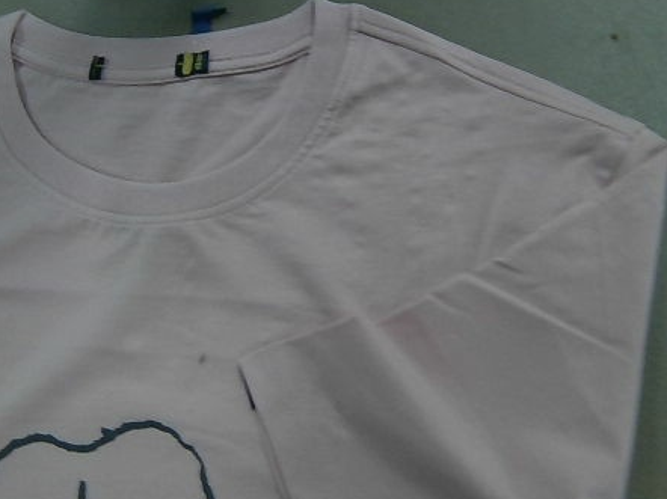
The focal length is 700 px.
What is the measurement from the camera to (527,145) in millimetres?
291

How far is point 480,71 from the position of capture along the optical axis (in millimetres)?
303

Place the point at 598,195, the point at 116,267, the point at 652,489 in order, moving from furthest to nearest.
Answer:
1. the point at 116,267
2. the point at 598,195
3. the point at 652,489

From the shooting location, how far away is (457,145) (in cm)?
29.7

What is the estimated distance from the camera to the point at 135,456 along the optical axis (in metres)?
0.287

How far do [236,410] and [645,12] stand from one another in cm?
23.9

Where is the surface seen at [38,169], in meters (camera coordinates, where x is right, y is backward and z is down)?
(-0.142, -0.329, -0.038)

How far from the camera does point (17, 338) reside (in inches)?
12.20

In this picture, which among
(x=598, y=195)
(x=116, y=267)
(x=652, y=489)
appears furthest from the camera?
(x=116, y=267)

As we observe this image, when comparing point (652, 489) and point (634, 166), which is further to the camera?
point (634, 166)

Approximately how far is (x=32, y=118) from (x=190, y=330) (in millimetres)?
139

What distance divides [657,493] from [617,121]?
143mm

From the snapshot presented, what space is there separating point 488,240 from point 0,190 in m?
0.229

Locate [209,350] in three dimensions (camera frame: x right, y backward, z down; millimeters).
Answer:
(-53, -294, 43)

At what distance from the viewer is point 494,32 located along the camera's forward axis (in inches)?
12.08

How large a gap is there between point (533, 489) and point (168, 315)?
161mm

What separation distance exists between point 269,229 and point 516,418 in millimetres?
125

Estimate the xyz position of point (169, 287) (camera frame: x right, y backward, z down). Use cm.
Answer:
(-7.2, -30.3, 1.6)

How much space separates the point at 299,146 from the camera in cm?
30.9

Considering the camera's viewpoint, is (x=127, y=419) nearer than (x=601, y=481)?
No

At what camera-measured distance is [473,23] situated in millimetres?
310

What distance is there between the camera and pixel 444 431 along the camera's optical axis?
0.886ft

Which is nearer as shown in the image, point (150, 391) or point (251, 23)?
point (150, 391)
